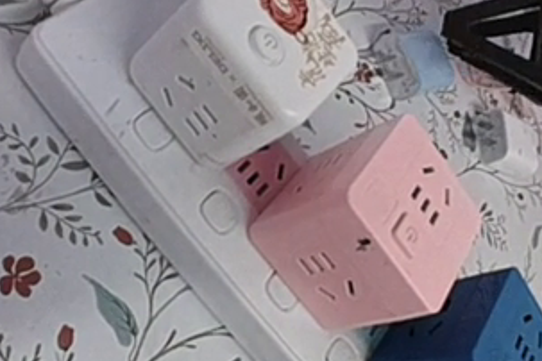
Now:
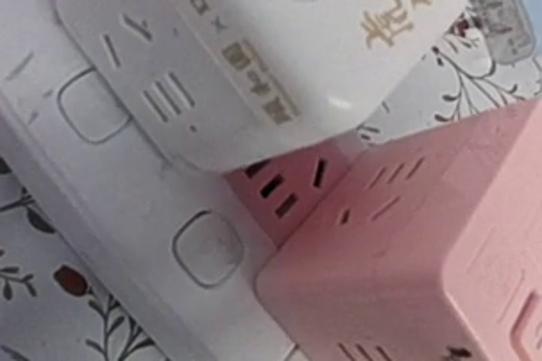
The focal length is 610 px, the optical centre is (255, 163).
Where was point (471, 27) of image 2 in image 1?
[374, 75]
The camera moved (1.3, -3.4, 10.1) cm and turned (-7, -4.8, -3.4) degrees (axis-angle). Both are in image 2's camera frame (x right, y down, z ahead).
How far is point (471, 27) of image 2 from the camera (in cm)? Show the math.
Match in image 1: (374, 75)
Lens distortion: too large to triangulate
Depth by eye ≈ 26.1 cm
